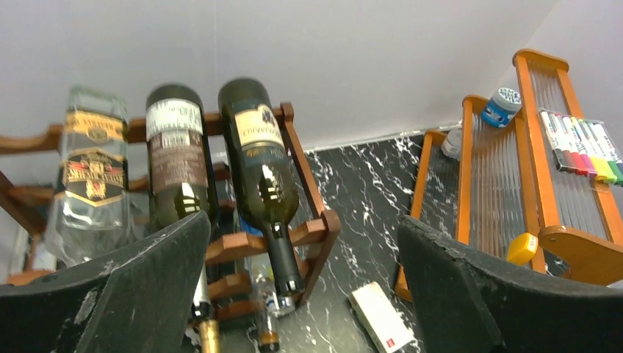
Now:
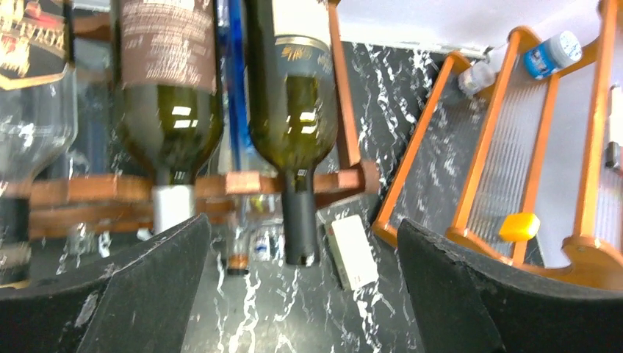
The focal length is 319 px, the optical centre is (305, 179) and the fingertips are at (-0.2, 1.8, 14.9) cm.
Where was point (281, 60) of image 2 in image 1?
[247, 158]
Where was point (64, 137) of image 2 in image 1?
[122, 229]
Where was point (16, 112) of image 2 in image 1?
[98, 217]
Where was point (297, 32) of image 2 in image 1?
[253, 140]
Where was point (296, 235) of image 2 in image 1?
[279, 267]
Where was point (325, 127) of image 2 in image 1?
[286, 193]
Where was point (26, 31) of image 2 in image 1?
[105, 178]
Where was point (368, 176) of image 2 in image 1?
[329, 219]
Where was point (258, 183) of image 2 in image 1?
[246, 238]
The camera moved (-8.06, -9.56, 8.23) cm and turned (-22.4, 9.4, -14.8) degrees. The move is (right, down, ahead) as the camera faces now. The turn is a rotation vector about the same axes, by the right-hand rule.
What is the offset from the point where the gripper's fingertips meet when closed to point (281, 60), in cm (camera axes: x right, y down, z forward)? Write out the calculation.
In image 1: (247, 158)
Lens distortion: small
Without the rotation = (247, 158) rotated by (22.4, -9.4, 14.8) degrees = (206, -6)
Disparity in x = 206 - 281 = -75 px
Pixels from centre = 206 - 305 = -99 px
Depth = (focal length * move right - pixels from centre * move ahead) / disparity = (319 * (-8.06) - (-99) * 8.23) / (-75) = (-2571.14 - (-814.77)) / (-75) = -1756.37 / (-75) = 23.4 cm
Right of the camera = (x - centre x) * depth / focal length = (281 - 305) * 23.4 / 319 = -1.8 cm
Down from the camera = (y - centre y) * depth / focal length = (60 - 179) * 23.4 / 319 = -8.7 cm
Offset = (right, down, depth) - fingertips = (-1.8, -8.7, 23.4) - (-0.2, 1.8, 14.9) = (-1.6, -10.5, 8.5) cm
Between the fingers? no
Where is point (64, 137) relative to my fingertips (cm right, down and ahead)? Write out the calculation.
In image 1: (122, 229)
Lens distortion: small
Without the rotation = (122, 229) rotated by (22.4, -9.4, 14.8) degrees = (42, 36)
Disparity in y = 36 - 137 = -101 px
Pixels from centre = 36 - 179 = -143 px
Depth = (focal length * move down - pixels from centre * move ahead) / disparity = (319 * (-9.56) - (-143) * 8.23) / (-101) = (-3049.64 - (-1176.89)) / (-101) = -1872.75 / (-101) = 18.5 cm
Right of the camera ≈ -14.2 cm
Down from the camera ≈ -2.5 cm
Offset = (right, down, depth) - fingertips = (-14.2, -2.5, 18.5) - (-0.2, 1.8, 14.9) = (-14.0, -4.3, 3.6) cm
Between the fingers? no
